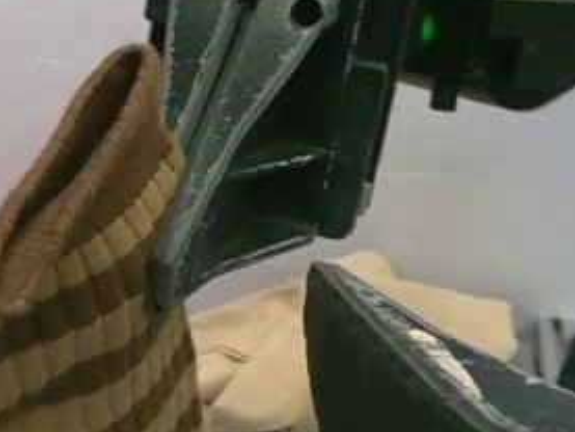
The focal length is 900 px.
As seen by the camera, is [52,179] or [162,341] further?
[162,341]

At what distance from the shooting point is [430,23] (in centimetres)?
34.3

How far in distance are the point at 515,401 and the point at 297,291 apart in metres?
0.657

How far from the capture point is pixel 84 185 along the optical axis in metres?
0.162

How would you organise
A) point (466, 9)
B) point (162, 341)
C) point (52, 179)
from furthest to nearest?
point (466, 9) → point (162, 341) → point (52, 179)

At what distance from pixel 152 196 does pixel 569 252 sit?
711mm

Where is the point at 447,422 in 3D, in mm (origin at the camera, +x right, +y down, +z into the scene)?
(15, 20, 93)

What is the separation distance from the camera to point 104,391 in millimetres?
185

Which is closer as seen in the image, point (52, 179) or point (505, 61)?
point (52, 179)

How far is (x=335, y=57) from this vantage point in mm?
242

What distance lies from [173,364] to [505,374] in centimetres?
11.3

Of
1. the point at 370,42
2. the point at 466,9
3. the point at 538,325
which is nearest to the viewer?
the point at 370,42

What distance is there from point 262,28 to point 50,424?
0.347 feet

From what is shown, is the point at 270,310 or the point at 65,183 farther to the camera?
the point at 270,310

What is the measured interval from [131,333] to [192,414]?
43 millimetres

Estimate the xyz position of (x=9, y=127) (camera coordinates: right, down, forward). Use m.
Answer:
(-0.288, -0.091, 0.895)

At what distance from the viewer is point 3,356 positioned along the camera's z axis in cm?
16.0

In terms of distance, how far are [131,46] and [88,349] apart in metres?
0.061

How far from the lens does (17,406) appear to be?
16.8cm

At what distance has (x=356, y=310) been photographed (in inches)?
4.90

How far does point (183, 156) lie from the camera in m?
0.201

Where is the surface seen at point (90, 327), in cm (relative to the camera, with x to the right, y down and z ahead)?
(-3.9, 2.2, 17.4)

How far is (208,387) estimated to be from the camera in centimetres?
70.3
